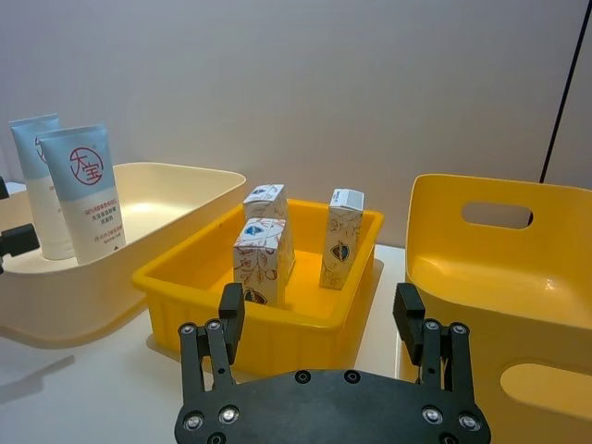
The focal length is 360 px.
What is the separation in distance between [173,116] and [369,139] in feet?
1.049

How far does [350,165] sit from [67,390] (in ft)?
1.314

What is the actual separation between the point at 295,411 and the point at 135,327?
11.28 inches

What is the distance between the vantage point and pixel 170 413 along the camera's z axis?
0.261 metres

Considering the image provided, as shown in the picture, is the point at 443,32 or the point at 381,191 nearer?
the point at 443,32

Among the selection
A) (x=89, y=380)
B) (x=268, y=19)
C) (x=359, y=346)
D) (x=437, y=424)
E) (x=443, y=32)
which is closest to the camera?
(x=437, y=424)

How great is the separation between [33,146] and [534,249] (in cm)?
59.6

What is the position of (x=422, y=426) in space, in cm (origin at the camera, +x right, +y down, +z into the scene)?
(3.5, 5.8, 10.2)

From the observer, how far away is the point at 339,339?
0.262 metres

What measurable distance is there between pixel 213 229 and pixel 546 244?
0.389 m

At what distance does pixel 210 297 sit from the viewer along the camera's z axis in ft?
0.883

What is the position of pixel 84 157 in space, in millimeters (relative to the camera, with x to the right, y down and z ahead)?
(-212, -64, 359)

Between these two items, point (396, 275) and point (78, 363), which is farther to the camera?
point (396, 275)

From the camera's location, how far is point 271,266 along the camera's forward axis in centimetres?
28.5

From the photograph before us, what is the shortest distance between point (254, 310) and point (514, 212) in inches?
14.51

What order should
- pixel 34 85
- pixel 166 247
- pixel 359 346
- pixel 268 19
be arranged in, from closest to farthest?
pixel 359 346 < pixel 166 247 < pixel 268 19 < pixel 34 85

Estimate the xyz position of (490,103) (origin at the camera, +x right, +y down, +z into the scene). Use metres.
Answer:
(0.226, -0.139, 0.422)

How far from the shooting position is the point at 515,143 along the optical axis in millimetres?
428

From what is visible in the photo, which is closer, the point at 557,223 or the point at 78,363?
the point at 78,363

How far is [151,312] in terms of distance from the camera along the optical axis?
30.6cm

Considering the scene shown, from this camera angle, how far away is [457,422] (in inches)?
4.05

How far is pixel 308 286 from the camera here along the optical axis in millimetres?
417

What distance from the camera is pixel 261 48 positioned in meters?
0.494
